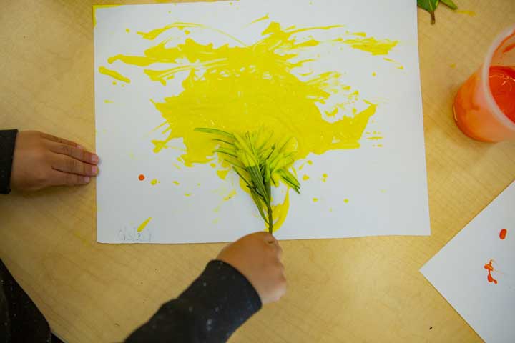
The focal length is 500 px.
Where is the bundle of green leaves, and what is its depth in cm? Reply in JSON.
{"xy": [258, 164], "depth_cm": 59.4}
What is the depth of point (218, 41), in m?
0.617
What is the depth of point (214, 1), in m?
0.620
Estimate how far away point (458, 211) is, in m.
0.600
